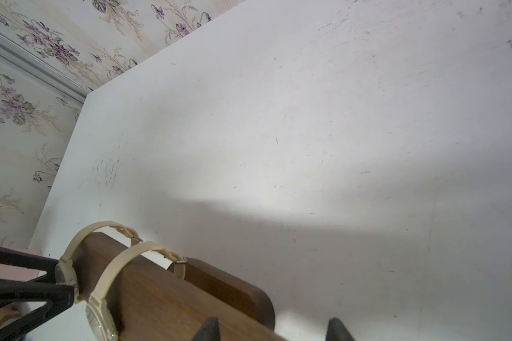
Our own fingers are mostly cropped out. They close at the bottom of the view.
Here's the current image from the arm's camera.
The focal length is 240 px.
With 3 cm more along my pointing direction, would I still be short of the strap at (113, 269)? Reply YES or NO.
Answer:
YES.
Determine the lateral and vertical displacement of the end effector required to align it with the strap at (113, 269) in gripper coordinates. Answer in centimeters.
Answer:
11.1 left; 2.9 down
